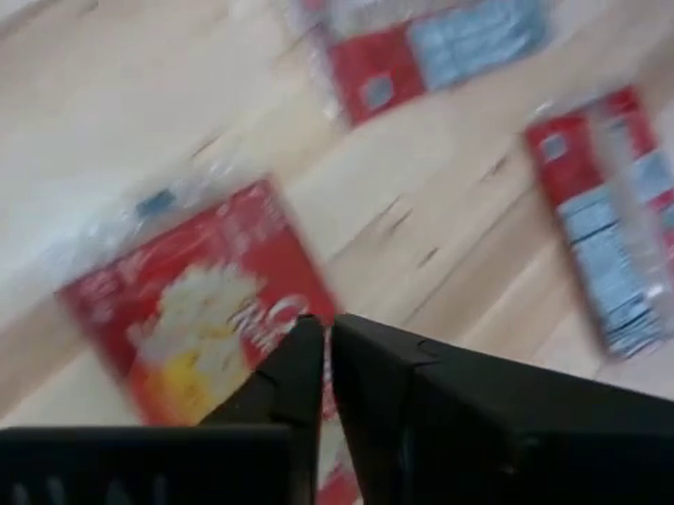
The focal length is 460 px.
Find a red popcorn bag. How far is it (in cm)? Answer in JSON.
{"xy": [604, 170], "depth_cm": 31.2}
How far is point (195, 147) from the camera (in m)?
0.237
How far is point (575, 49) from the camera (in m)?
0.323
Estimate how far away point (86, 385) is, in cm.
20.9
